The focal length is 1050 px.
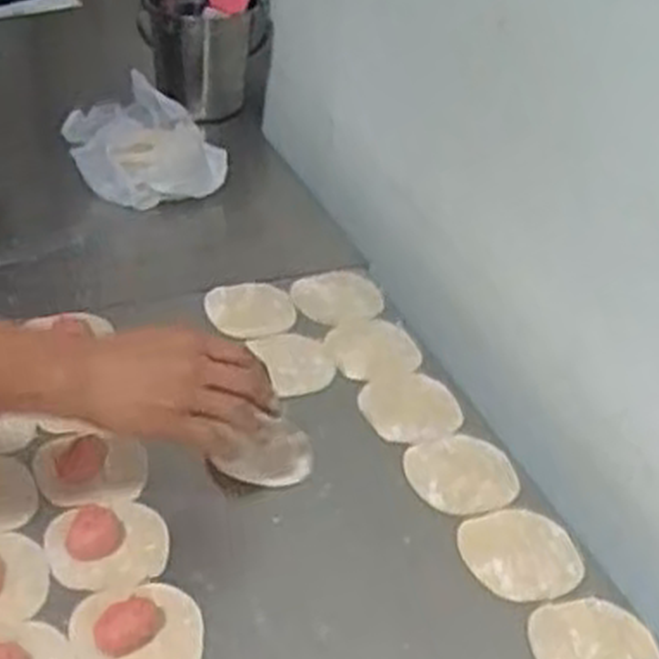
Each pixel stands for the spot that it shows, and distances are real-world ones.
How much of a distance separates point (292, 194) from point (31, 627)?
673 millimetres

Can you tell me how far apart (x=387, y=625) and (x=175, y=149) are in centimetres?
58.1

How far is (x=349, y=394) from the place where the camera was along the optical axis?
2.771ft

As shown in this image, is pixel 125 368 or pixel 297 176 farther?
pixel 297 176

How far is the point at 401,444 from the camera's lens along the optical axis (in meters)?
0.798

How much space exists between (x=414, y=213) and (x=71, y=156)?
35.9cm

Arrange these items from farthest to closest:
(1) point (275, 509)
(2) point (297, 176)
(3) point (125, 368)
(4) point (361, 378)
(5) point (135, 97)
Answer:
(2) point (297, 176) → (5) point (135, 97) → (4) point (361, 378) → (1) point (275, 509) → (3) point (125, 368)

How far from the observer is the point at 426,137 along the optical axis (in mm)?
1090

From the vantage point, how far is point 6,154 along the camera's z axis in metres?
1.034

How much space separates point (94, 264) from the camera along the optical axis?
0.966 m

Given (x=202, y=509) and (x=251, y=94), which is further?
(x=251, y=94)

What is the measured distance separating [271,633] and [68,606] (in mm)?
131

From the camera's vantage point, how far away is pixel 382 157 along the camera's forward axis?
1.160 meters

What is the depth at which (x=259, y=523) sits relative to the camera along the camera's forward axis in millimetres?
738

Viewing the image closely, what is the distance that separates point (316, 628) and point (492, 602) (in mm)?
121

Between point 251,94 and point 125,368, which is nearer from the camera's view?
point 125,368

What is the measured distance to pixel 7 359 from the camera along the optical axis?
59.9 cm

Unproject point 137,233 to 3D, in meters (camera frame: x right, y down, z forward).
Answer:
(-0.190, -0.095, 1.030)

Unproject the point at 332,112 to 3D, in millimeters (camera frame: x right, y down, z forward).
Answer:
(3, -238, 1158)

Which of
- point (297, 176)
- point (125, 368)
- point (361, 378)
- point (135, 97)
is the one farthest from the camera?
point (297, 176)

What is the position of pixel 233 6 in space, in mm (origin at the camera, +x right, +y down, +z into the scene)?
(-103, -349, 1127)

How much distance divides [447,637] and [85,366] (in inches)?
11.02

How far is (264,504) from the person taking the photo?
751 millimetres
